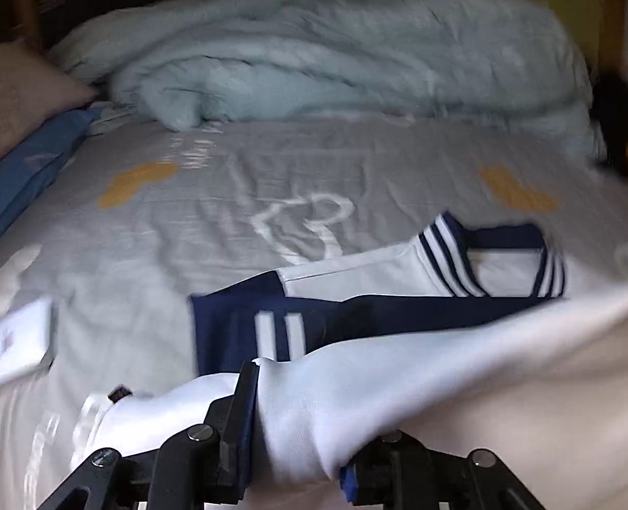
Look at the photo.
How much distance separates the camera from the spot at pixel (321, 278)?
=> The spot at pixel (321, 278) sits about 294 mm away.
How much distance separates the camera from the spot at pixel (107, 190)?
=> The spot at pixel (107, 190) sits about 434 mm away.
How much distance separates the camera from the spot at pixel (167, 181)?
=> The spot at pixel (167, 181) sits about 435 mm away.
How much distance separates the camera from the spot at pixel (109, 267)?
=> The spot at pixel (109, 267) sits about 307 mm away.
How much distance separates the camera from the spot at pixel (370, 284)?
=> The spot at pixel (370, 284) sits about 288 mm away.
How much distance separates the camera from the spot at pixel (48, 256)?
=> The spot at pixel (48, 256) sits about 326 mm away.
